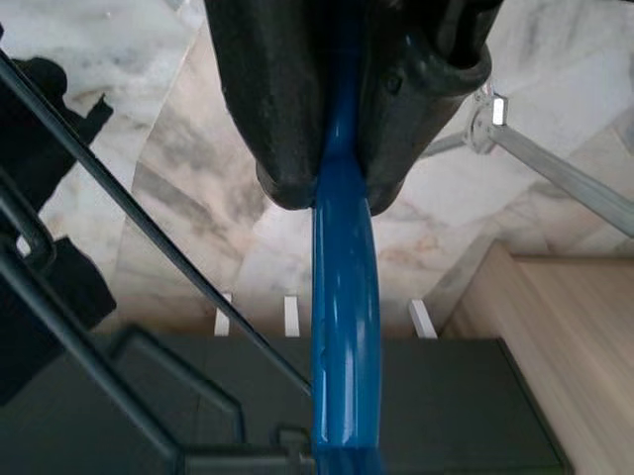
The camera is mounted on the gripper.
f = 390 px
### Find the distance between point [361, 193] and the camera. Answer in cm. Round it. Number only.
7

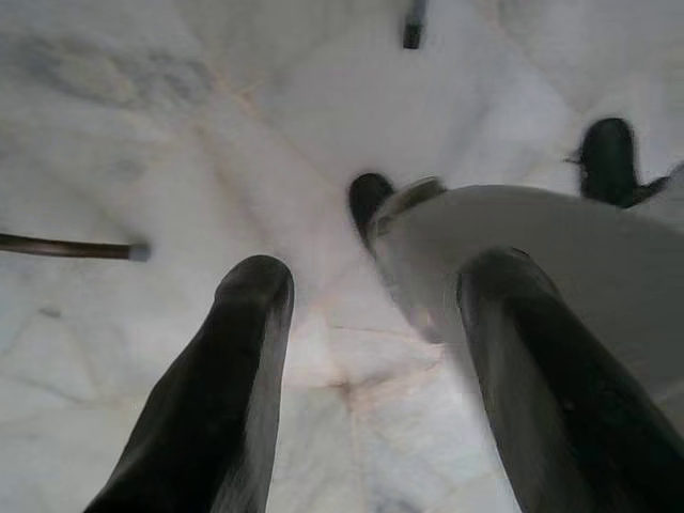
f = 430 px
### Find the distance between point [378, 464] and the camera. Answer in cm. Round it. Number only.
68

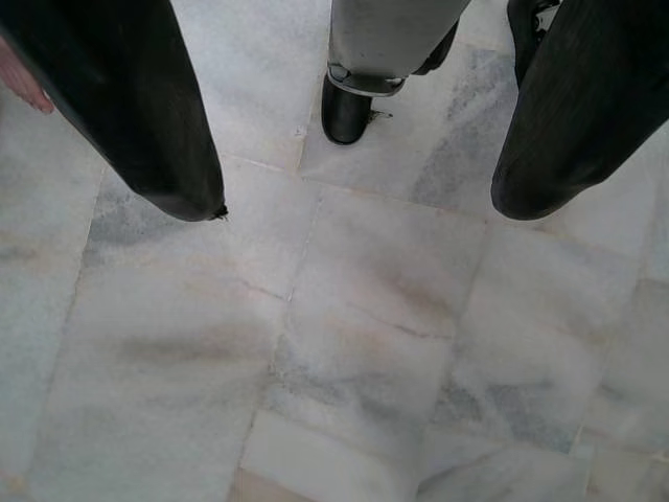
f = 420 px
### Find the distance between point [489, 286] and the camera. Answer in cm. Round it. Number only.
67

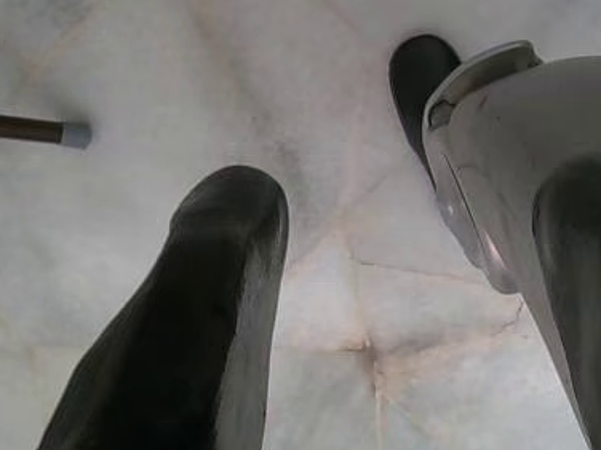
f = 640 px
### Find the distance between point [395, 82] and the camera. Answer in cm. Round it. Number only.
57

